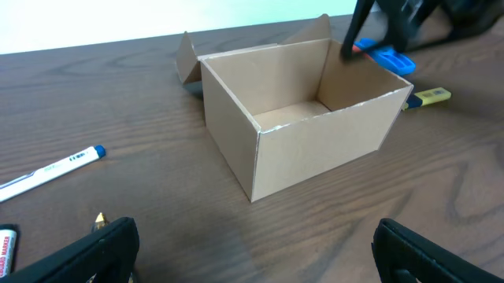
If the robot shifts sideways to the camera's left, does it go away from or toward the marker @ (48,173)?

toward

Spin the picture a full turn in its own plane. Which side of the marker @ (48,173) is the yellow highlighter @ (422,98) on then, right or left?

right

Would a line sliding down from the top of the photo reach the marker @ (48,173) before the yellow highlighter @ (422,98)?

no

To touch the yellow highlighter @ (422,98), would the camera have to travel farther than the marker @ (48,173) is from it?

yes

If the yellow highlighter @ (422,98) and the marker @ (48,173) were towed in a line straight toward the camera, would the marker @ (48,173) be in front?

yes

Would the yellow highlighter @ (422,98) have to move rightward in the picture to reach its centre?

no

